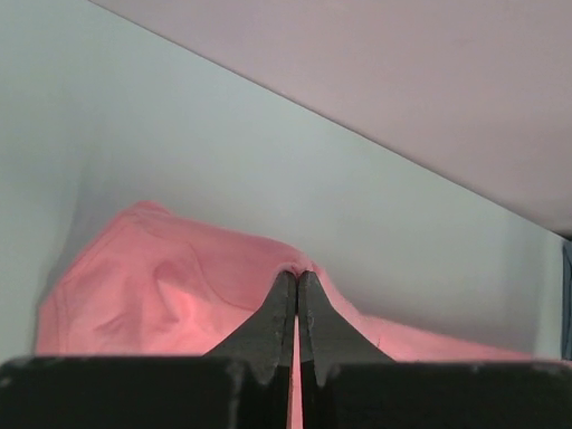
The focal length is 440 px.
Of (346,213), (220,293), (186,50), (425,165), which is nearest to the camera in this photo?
(220,293)

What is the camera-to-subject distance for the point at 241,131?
0.42 m

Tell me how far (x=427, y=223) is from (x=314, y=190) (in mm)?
166

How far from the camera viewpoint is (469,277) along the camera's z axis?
1.811 ft

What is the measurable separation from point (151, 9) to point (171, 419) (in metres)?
0.39

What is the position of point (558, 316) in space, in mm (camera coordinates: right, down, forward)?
(416, 156, 642)

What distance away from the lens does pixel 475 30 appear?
309mm

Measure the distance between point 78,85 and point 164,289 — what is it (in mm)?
175

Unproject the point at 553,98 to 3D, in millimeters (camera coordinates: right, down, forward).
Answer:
(228, -98, 364)

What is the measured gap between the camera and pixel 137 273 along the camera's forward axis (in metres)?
0.34

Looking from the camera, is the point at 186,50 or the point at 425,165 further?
the point at 425,165

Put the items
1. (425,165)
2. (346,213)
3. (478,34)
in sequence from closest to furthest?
(478,34)
(346,213)
(425,165)

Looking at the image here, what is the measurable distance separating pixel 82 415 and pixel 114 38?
0.40 metres

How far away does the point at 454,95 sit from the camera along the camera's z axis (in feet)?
1.27

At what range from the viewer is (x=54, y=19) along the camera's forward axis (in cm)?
35.0

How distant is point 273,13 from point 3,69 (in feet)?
0.66

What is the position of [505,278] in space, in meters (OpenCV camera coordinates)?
(0.304, 0.089, 0.588)

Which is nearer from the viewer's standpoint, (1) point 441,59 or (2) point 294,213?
(1) point 441,59

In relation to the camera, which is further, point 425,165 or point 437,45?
point 425,165

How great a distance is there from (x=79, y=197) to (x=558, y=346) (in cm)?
67.2

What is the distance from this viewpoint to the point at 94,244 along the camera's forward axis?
335 millimetres

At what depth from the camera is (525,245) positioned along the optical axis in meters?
0.62

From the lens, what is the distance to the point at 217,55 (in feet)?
1.32
